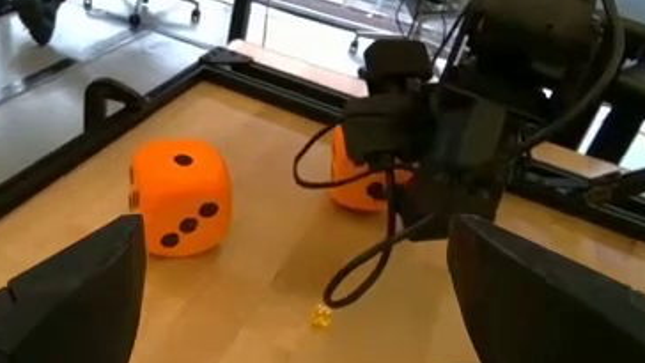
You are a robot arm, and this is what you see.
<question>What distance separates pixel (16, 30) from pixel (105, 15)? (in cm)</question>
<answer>About 57.1 cm, straight-line.</answer>
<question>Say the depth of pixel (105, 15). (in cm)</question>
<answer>It's about 328.5 cm away.</answer>
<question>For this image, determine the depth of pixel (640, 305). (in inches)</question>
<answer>Pixel (640, 305) sits about 3.1 in away.</answer>
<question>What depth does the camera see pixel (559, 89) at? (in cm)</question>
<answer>I'd say 40.2 cm.</answer>
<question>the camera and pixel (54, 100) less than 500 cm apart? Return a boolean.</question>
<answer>true</answer>
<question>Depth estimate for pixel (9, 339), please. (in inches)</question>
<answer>2.3 in.</answer>
